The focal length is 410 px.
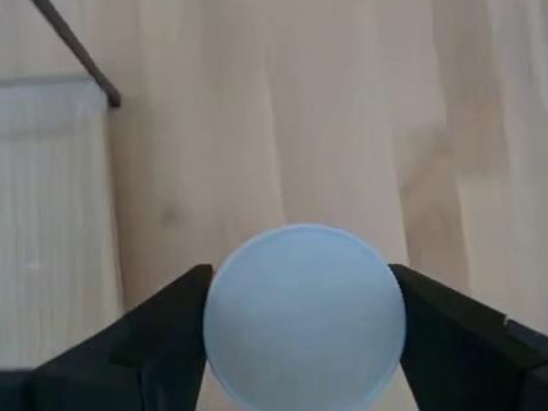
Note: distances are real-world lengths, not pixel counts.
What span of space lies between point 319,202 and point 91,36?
0.22 metres

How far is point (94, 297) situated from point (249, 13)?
242 millimetres

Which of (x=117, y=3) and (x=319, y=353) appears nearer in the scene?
(x=319, y=353)

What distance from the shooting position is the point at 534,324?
339 mm

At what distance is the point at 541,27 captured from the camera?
35.1cm

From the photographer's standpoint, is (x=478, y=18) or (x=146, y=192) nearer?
(x=146, y=192)

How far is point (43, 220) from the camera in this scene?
0.860ft

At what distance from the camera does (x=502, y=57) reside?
1.136 feet

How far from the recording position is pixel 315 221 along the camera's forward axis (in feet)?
1.07

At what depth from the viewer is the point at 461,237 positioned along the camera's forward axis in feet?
1.10

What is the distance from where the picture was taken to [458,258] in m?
0.34

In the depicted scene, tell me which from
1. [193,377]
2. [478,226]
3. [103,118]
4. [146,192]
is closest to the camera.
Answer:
[193,377]

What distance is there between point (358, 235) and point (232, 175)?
4.29 inches

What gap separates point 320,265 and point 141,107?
266mm

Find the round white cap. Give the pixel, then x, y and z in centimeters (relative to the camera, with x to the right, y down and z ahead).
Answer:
(231, 332), at (-0.9, 2.8, 9.0)

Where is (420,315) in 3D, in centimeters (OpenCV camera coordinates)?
(3.0, 2.2, 8.5)

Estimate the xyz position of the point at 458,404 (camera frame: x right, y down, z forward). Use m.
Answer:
(0.032, 0.035, 0.073)

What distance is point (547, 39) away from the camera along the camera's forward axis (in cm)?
35.1
